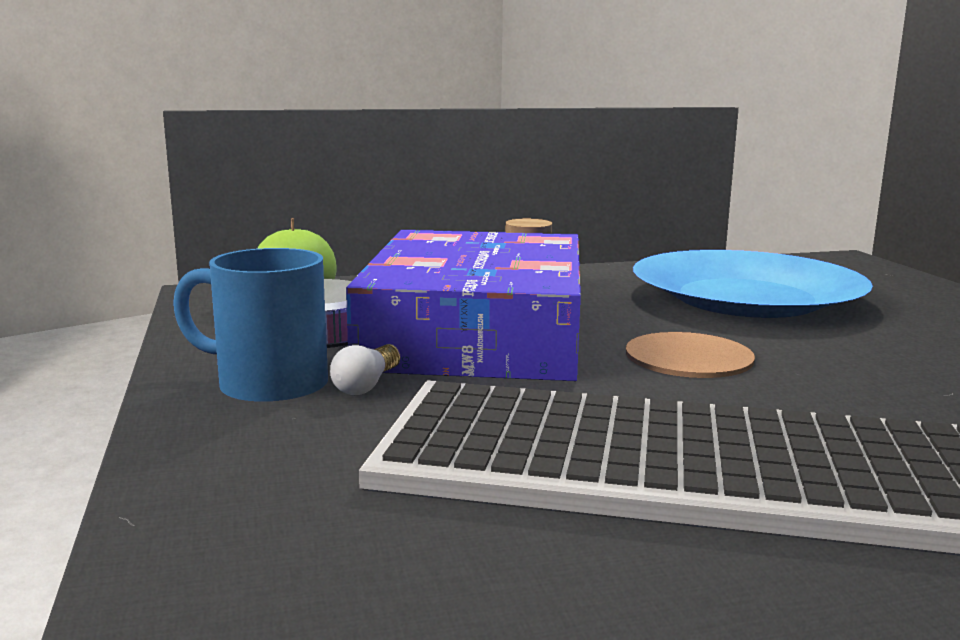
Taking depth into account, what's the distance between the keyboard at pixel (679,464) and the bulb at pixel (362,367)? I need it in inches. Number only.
8.4

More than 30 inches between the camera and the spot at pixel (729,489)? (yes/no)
No.

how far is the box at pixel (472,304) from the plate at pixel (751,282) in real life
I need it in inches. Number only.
14.9

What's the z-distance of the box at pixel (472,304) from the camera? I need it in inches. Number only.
23.7

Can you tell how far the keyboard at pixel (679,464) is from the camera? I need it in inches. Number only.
18.0

